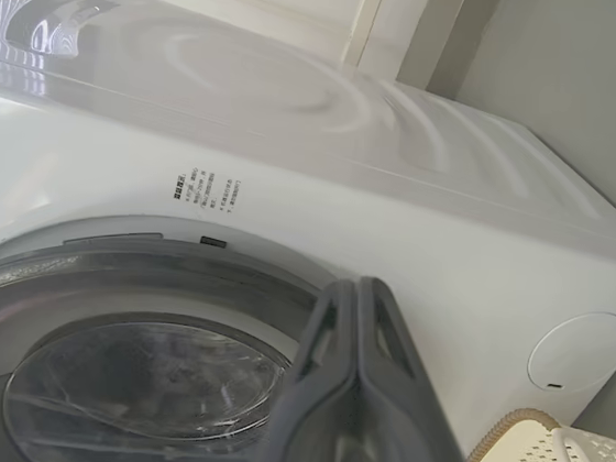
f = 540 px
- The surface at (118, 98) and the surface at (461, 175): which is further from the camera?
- The surface at (461, 175)
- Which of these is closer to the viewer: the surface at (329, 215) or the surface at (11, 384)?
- The surface at (329, 215)
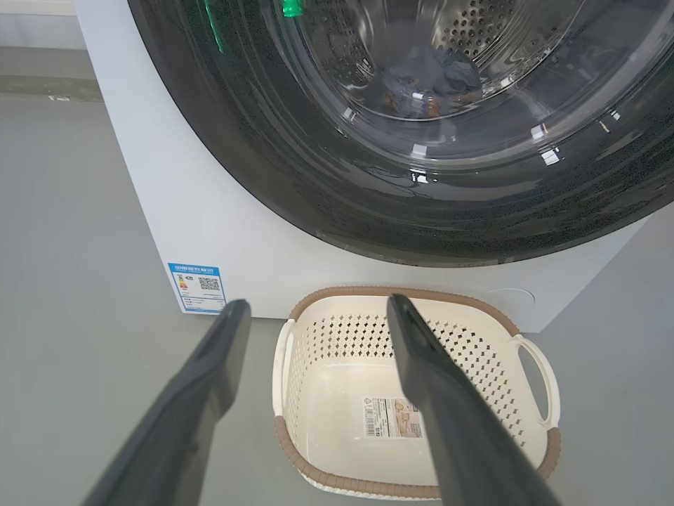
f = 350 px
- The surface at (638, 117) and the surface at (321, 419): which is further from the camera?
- The surface at (321, 419)
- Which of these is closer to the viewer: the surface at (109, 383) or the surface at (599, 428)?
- The surface at (109, 383)
